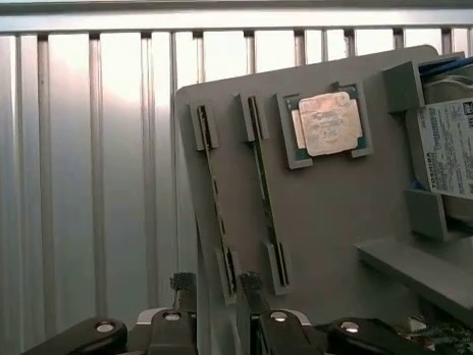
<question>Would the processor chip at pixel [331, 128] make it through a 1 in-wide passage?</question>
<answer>Nope.</answer>
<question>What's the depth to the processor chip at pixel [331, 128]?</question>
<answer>29.3 cm.</answer>
